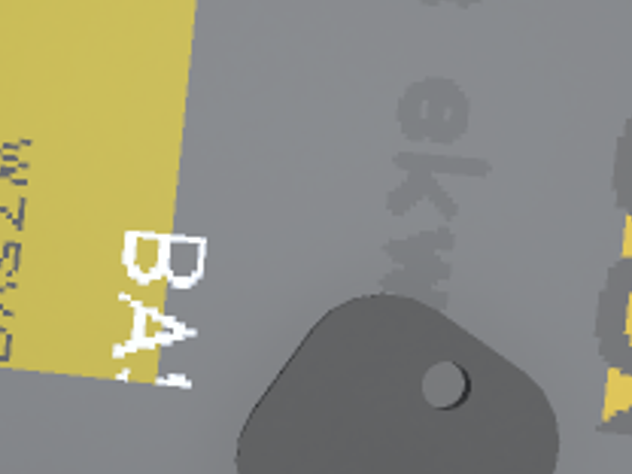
Looking at this photo, what's the depth of the spot at pixel <299, 305>? In centimeters, please.
Answer:
I'd estimate 12 cm.
I need the actual distance from the spot at pixel <299, 305> to the spot at pixel <472, 31>, not the on-screen one. In centimeters, please.
Answer:
Close to 3 cm.
How far is the spot at pixel <560, 95> from where the picture was taken? In centimeters, please.
Answer:
Close to 12 cm.
Could you check if the spot at pixel <597, 268> is closer to the camera than 5 cm?
Answer:
Nope.
What is the depth value of the spot at pixel <630, 132>? In centimeters, please.
Answer:
Its depth is about 12 cm.
